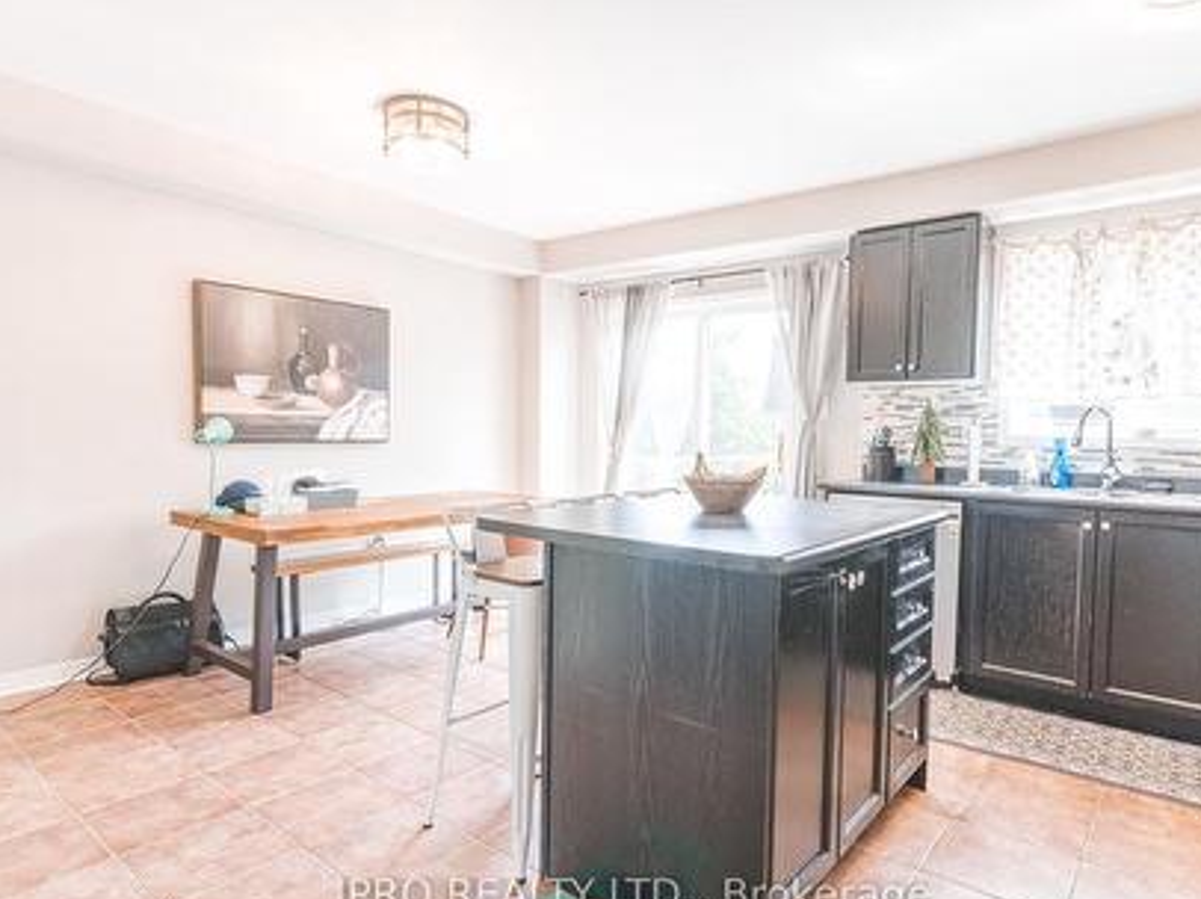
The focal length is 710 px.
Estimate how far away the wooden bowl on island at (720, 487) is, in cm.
207.8
